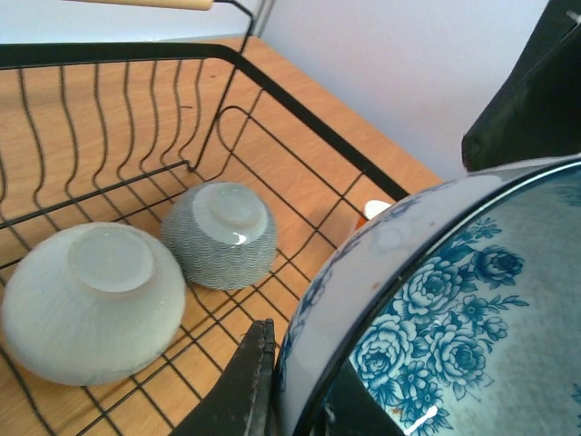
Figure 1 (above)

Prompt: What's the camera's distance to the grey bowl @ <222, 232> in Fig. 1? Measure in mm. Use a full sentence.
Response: From the lens, the grey bowl @ <222, 232> in Fig. 1 is about 312 millimeters away.

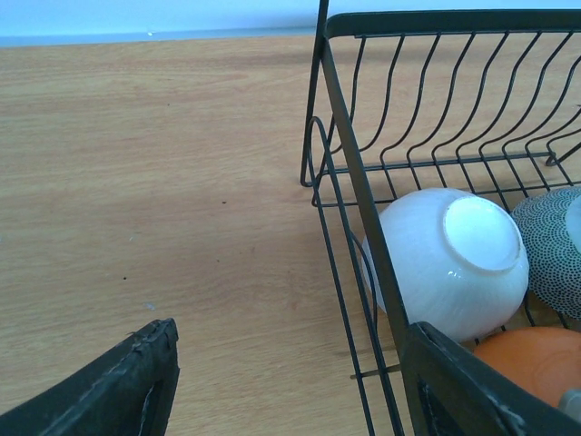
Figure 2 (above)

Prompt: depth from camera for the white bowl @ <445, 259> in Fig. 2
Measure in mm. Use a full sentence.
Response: Seen from the camera, the white bowl @ <445, 259> in Fig. 2 lies at a depth of 225 millimeters.

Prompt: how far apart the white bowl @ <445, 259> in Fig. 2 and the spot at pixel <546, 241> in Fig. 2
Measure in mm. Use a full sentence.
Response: The estimated distance from the spot at pixel <546, 241> in Fig. 2 to the white bowl @ <445, 259> in Fig. 2 is 110 millimeters.

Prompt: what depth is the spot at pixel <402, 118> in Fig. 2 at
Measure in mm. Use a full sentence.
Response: The photo places the spot at pixel <402, 118> in Fig. 2 at a depth of 392 millimeters.

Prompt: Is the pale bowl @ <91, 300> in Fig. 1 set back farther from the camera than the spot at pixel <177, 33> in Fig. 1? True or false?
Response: false

